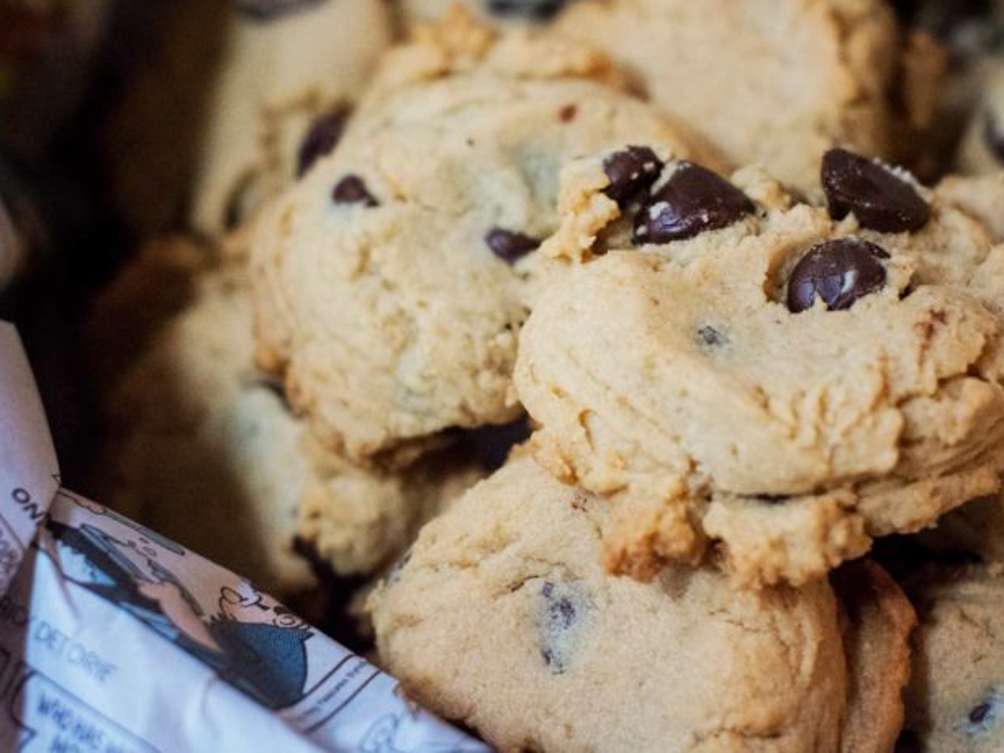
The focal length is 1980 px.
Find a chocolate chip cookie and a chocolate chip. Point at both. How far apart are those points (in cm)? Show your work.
Chocolate chip cookie: pixel (777, 362), depth ~ 20.5 cm
Chocolate chip: pixel (690, 207), depth ~ 22.3 cm
Difference in the image plane ~ 1.9 cm
Depth difference = 22.3 - 20.5 = 1.8 cm
Total distance = sqrt(difference in the image plane**2 + depth difference**2) = sqrt(1.9**2 + 1.8**2) = 2.6 cm
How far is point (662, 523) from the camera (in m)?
0.20
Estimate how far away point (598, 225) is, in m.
0.22
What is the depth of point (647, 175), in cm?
22.7
